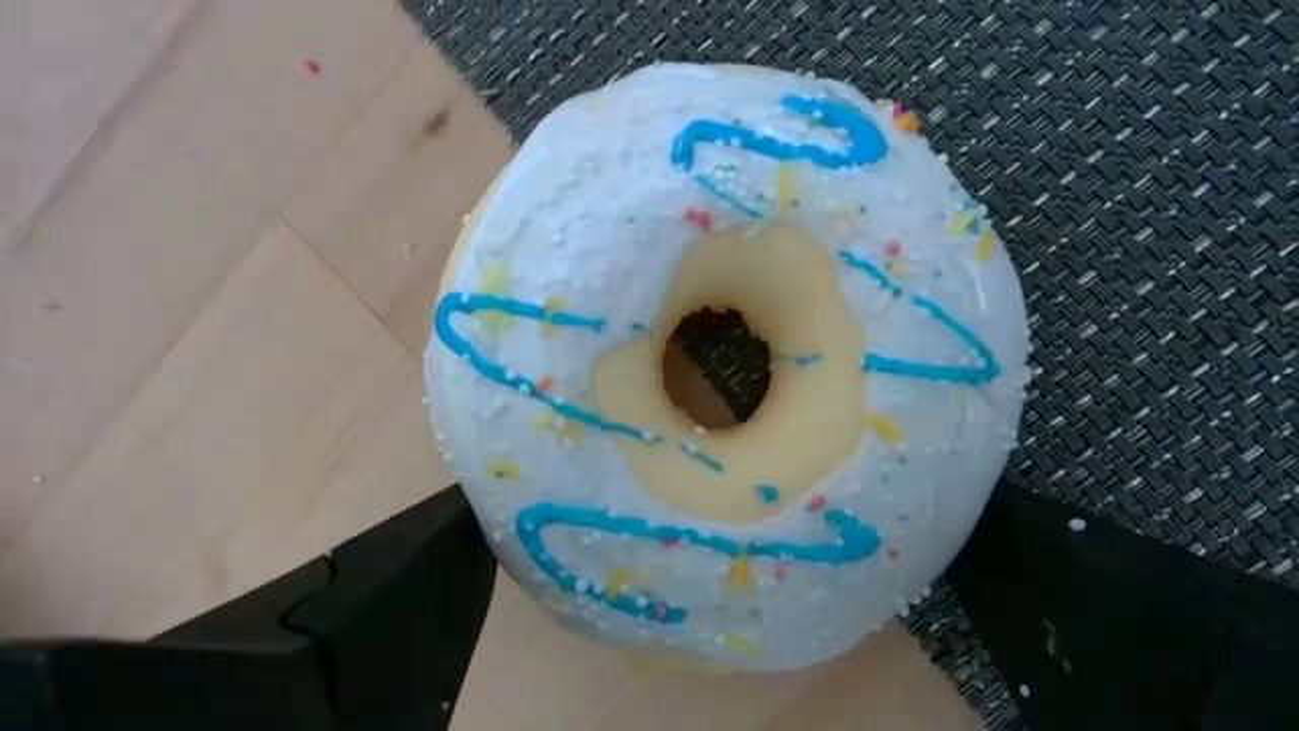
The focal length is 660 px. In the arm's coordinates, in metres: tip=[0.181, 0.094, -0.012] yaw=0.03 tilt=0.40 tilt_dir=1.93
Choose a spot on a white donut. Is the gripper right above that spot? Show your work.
White donut: pixel (733, 366)
Spot straight below the gripper: (715, 487)
Gap right in the picture ≈ 0.004 m
Gap up in the picture ≈ 0.020 m
Picture right, in the arm's axes = (cos(yaw), sin(yaw)) = (cos(0.03), sin(0.03)) = (1.000, 0.030)
Picture up, in the arm's axes = (-sin(yaw), cos(yaw)) = (-0.030, 1.000)
Move = gap right * picture right + gap up * picture up = 0.004 * (1.000, 0.030) + 0.020 * (-0.030, 1.000) = (0.003, 0.020) m
New position = tip + move = (0.181, 0.094) + (0.003, 0.020) = (0.184, 0.114) m
Length of the move = sqrt(0.003^2 + 0.020^2) = 0.02022 m
Lined up (within 0.02 m)? 0.02022 >= 0.02, so no
